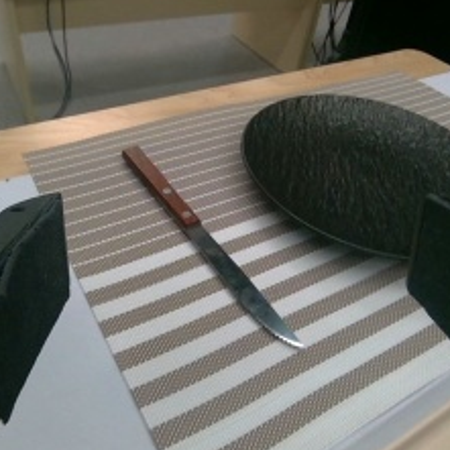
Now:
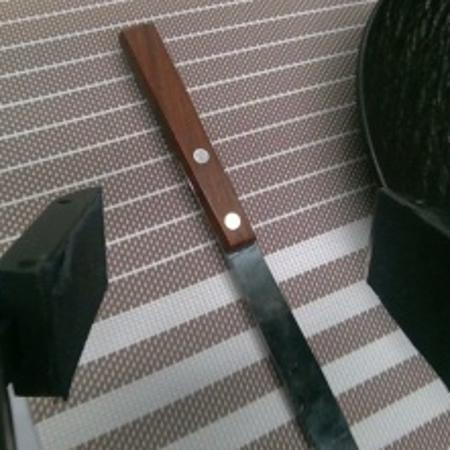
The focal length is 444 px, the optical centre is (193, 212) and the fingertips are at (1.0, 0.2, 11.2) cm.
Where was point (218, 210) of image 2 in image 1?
[179, 210]
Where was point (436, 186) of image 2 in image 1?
[298, 192]
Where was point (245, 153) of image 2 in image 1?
[193, 194]
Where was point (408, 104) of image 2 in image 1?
[276, 160]
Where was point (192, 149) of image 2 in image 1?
[162, 188]
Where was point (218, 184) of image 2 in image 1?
[178, 201]
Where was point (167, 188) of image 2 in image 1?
[152, 211]
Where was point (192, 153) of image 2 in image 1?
[162, 190]
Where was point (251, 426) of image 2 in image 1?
[210, 305]
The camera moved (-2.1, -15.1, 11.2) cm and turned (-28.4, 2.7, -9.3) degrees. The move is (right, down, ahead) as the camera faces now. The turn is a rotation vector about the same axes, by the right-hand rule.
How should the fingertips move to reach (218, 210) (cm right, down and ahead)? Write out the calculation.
Same point in image 1: (179, 210)
Lens distortion: small
Without the rotation = (179, 210) rotated by (28.4, -2.7, 9.3) degrees = (175, -35)
Disparity in y = -35 - 210 = -245 px
Pixels from centre = -35 - 212 = -247 px
Depth = (focal length * move down - pixels from centre * move ahead) / disparity = (444 * (-15.1) - (-247) * 11.2) / (-245) = (-6704.4 - (-2766.4)) / (-245) = -3938 / (-245) = 16.1 cm
Right of the camera = (x - centre x) * depth / focal length = (218 - 193) * 16.1 / 444 = 0.9 cm
Down from the camera = (y - centre y) * depth / focal length = (210 - 212) * 16.1 / 444 = -0.1 cm
From the fingertips = (right, down, depth) - fingertips = (0.9, -0.1, 16.1) - (1.0, 0.2, 11.2) = (-0.1, -0.3, 4.9) cm
Would the fingertips close on that exact spot? no
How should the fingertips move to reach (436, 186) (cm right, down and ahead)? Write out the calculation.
Same point in image 1: (298, 192)
Lens distortion: small
Without the rotation = (298, 192) rotated by (28.4, -2.7, 9.3) degrees = (312, -32)
Disparity in y = -32 - 186 = -218 px
Pixels from centre = -32 - 212 = -244 px
Depth = (focal length * move down - pixels from centre * move ahead) / disparity = (444 * (-15.1) - (-244) * 11.2) / (-218) = (-6704.4 - (-2732.8)) / (-218) = -3971.6 / (-218) = 18.2 cm
Right of the camera = (x - centre x) * depth / focal length = (436 - 193) * 18.2 / 444 = 10.0 cm
Down from the camera = (y - centre y) * depth / focal length = (186 - 212) * 18.2 / 444 = -1.1 cm
From the fingertips = (right, down, depth) - fingertips = (10.0, -1.1, 18.2) - (1.0, 0.2, 11.2) = (9.0, -1.3, 7.0) cm
Would the fingertips close on that exact spot? no
